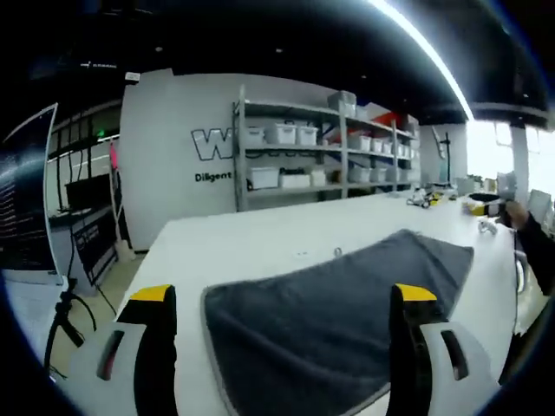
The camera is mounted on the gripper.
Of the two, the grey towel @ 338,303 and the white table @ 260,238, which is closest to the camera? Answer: grey towel
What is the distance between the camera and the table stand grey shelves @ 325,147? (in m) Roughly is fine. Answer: 2.4
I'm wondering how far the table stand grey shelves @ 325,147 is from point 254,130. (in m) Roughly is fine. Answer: 1.0
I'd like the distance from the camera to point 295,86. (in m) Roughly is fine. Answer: 2.7
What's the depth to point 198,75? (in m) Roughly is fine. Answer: 2.0
